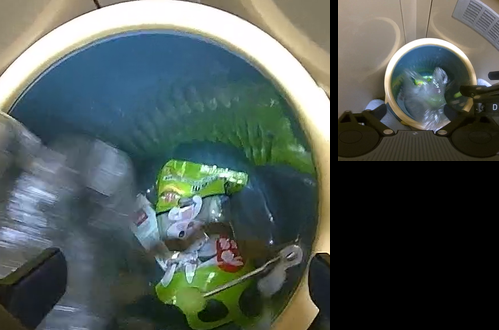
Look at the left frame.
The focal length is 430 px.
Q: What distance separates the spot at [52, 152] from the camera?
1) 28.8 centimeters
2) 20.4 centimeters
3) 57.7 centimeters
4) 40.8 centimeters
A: 4
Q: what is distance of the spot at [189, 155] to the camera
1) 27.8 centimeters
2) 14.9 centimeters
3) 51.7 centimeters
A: 3
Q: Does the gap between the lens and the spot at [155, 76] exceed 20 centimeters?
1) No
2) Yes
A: 2
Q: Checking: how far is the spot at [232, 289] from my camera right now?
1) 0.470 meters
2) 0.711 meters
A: 1
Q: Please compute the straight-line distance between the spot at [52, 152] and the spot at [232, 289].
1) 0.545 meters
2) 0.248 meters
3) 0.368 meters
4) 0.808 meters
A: 2
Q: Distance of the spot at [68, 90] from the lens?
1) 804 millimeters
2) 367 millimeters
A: 2
